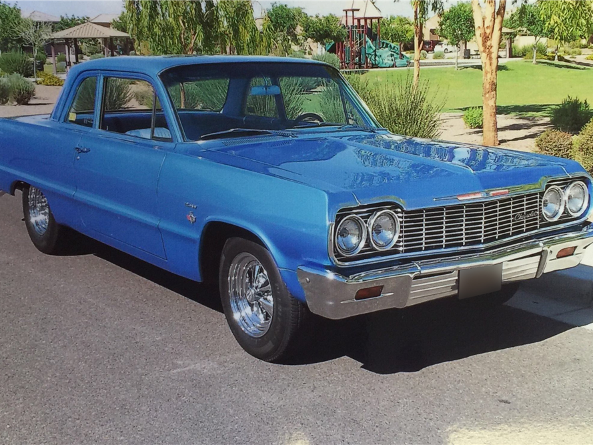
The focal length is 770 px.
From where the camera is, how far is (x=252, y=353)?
4493 mm

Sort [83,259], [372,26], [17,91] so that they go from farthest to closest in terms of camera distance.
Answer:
[372,26] → [17,91] → [83,259]

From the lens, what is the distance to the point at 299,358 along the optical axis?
4.50 m

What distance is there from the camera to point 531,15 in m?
67.1

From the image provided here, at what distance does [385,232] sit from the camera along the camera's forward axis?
13.1 ft

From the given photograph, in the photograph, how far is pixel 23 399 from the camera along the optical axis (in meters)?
3.98

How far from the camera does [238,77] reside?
5.42 meters

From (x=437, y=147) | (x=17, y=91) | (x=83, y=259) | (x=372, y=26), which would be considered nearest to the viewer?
(x=437, y=147)

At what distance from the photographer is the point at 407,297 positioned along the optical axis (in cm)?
392

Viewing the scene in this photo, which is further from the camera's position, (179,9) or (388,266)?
(179,9)

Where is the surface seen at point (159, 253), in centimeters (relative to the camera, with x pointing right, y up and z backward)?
(-89, -20, -501)

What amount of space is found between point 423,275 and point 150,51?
18.2 metres

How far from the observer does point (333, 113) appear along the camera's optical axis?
5825mm

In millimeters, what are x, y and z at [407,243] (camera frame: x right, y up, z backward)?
(579, -108, -4025)

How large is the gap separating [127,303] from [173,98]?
5.03ft

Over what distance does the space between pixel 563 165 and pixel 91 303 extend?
335 centimetres

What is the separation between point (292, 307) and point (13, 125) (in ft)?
12.7

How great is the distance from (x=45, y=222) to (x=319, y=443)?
414 cm

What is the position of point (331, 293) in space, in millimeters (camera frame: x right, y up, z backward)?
(168, -343, -3749)

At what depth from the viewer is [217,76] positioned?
5285 mm

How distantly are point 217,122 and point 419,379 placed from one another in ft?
7.27

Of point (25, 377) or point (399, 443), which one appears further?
point (25, 377)
